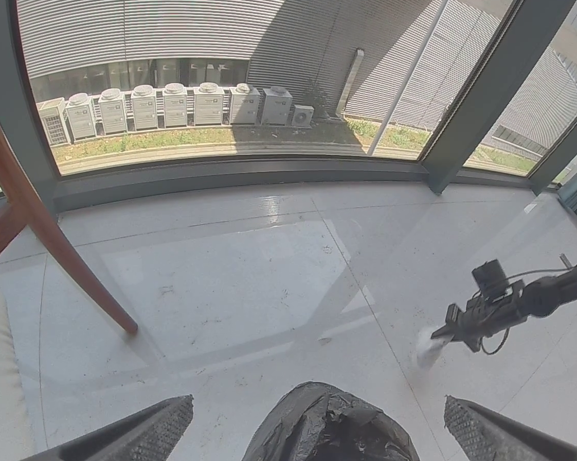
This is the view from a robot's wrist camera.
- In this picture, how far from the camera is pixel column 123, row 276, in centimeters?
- I'd estimate 56.8 cm.
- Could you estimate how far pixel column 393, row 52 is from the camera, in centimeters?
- Approximately 74.2 cm.
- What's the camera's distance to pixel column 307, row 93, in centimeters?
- The camera is 78.2 cm from pixel column 307, row 93.
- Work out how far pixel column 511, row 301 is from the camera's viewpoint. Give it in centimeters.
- 31.8 cm.
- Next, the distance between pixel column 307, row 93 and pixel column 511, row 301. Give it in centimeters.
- Somewhere around 75.3 cm.
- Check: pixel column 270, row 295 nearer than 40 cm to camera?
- no
